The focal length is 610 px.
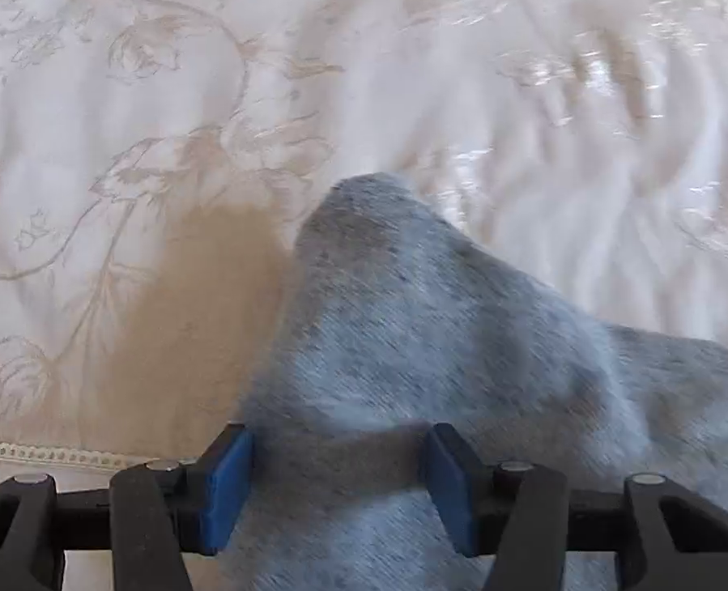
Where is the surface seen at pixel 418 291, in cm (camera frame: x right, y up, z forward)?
(1.4, 0.1, 15.3)

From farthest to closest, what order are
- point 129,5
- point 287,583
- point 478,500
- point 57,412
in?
point 129,5 → point 57,412 → point 287,583 → point 478,500

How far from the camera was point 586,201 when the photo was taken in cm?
23.1

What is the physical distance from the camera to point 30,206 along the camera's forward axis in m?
0.233

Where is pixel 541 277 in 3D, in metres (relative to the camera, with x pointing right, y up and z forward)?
(0.066, 0.007, 0.218)

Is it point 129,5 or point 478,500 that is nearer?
point 478,500

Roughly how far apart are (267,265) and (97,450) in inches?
3.61

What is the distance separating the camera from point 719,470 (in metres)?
0.144

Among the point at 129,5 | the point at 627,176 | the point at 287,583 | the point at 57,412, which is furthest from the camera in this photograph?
the point at 129,5

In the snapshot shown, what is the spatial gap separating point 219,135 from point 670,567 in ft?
0.753

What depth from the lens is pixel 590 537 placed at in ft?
0.307

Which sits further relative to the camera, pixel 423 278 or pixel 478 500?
pixel 423 278

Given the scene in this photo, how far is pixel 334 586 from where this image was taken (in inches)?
5.48

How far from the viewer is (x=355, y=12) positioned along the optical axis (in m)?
0.273

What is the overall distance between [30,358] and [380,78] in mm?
187

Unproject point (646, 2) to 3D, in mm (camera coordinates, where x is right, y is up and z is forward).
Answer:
(157, 161, 280)

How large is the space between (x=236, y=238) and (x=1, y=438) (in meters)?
0.120

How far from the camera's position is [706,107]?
0.252m

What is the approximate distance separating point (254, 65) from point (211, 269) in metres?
0.104

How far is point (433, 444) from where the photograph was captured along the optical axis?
0.134 metres

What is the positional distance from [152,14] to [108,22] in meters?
0.025

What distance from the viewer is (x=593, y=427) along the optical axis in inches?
5.69

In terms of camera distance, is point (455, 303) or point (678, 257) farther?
point (678, 257)
